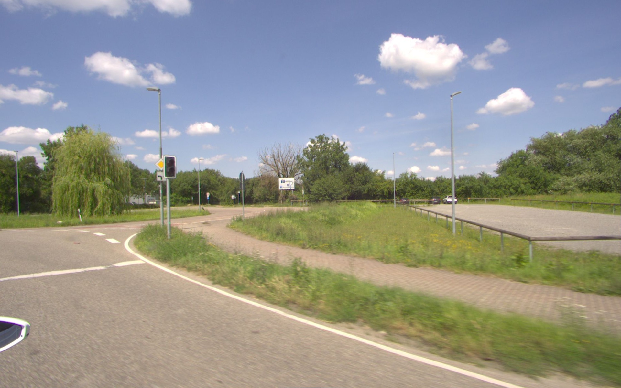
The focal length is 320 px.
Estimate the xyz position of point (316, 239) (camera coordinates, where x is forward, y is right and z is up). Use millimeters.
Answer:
(10635, 197, -1272)

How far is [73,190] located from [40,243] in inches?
972

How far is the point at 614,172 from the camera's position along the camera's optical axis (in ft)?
190

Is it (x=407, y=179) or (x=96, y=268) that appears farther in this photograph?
(x=407, y=179)

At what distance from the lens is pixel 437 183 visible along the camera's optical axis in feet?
211

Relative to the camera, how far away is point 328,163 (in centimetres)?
6758

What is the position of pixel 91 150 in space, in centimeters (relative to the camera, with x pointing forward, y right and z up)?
(3283, -2265, 495)

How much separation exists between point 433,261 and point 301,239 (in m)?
5.23

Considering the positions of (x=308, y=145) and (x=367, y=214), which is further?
(x=308, y=145)

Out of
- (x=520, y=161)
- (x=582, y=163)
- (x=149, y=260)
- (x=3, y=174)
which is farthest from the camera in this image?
(x=520, y=161)

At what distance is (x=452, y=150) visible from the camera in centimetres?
1841

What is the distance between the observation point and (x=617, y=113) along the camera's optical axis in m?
64.6

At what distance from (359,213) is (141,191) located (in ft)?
212

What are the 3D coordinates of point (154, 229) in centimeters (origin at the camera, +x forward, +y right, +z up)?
(1176, -580, -105)

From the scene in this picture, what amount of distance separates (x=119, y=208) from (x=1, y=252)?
28492mm

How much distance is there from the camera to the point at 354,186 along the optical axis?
2623 inches

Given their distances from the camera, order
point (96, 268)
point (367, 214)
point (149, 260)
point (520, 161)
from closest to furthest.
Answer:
1. point (96, 268)
2. point (149, 260)
3. point (367, 214)
4. point (520, 161)

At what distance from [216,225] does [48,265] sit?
11.0 meters

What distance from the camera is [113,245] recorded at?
10.7 m

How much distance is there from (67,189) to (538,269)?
38.4 m

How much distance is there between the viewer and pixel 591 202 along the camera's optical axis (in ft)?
126

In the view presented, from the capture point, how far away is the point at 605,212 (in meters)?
31.6
